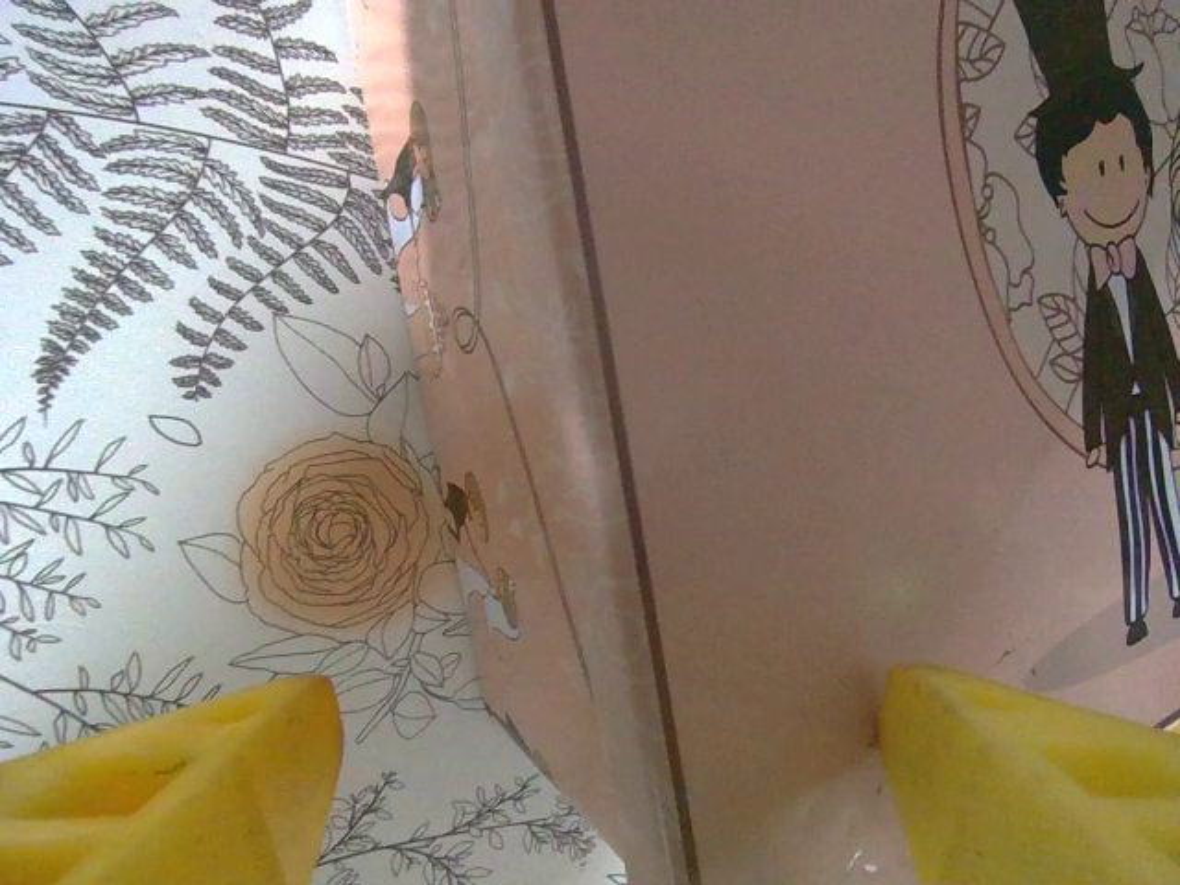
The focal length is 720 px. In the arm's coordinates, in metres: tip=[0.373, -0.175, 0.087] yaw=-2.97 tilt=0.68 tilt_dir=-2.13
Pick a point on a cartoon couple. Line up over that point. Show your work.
Cartoon couple: pixel (1096, 165)
Where the gripper would land: (610, 706)
Error right in the picture ~ 0.081 m
Error up in the picture ~ 0.079 m
Picture right, in the arm's axes = (cos(yaw), sin(yaw)) = (cos(-2.97), sin(-2.97)) = (-0.985, -0.171)
Picture up, in the arm's axes = (-sin(yaw), cos(yaw)) = (0.171, -0.985)
Move = error right * picture right + error up * picture up = 0.081 * (-0.985, -0.171) + 0.079 * (0.171, -0.985) = (-0.066, -0.092) m
Target = tip + move = (0.373, -0.175) + (-0.066, -0.092) = (0.307, -0.267) m
Length of the move = sqrt((-0.066)**2 + (-0.092)**2) = 0.113 m
Lined up to begin with (within 0.02 m)? 0.113 >= 0.02, so no
